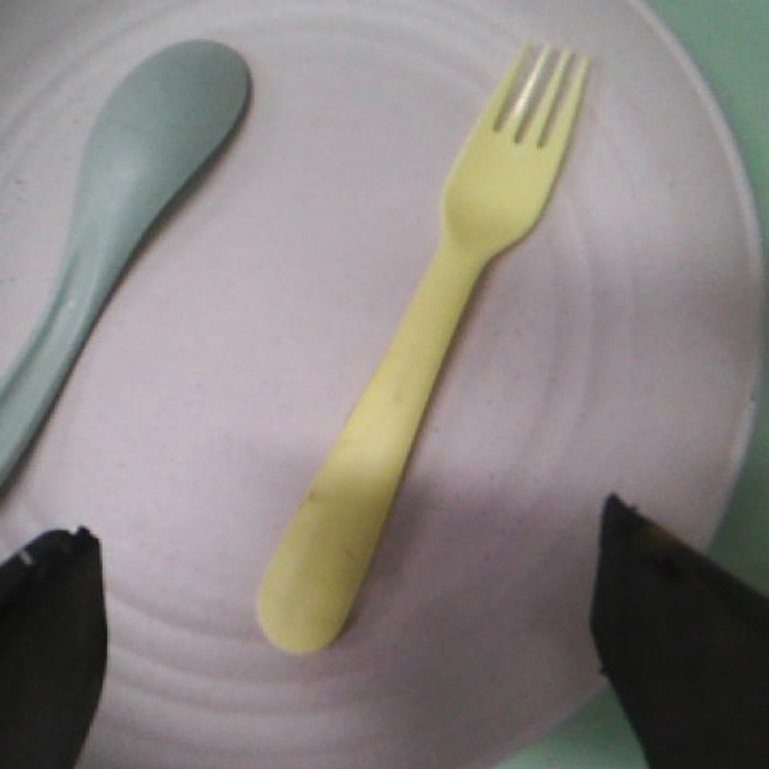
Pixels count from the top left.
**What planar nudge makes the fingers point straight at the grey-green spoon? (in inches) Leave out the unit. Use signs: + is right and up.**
-1.8, +2.4

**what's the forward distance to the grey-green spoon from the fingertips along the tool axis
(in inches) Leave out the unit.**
5.0

